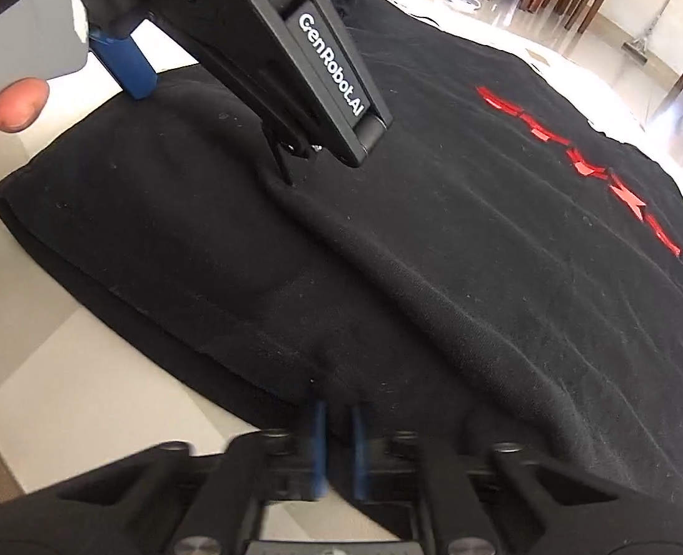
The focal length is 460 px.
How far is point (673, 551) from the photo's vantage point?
45 millimetres

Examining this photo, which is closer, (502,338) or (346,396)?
(346,396)

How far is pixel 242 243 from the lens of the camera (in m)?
0.181

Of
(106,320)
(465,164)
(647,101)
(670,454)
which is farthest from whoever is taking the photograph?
(647,101)

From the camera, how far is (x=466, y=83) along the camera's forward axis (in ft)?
1.157

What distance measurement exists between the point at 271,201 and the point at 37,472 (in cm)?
14.2

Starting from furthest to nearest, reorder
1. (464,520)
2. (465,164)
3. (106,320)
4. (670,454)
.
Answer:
(465,164) > (670,454) > (106,320) > (464,520)

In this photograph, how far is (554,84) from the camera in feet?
1.800

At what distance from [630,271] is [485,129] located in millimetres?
138

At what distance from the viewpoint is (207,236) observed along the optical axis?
0.179 meters

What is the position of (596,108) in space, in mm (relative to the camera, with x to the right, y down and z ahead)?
(365, -246, 567)

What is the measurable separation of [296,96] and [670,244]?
340mm

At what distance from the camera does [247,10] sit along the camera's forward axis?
99 millimetres

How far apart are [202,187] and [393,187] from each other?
0.299ft

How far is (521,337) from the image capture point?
0.624ft

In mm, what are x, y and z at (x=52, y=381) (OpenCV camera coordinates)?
(-99, 35, 135)

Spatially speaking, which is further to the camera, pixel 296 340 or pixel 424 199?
pixel 424 199

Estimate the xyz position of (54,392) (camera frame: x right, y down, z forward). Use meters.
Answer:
(-0.097, 0.038, 0.133)

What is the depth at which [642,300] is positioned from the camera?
244 millimetres

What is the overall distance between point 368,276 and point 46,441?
134 millimetres

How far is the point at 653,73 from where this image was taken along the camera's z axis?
10.511 ft
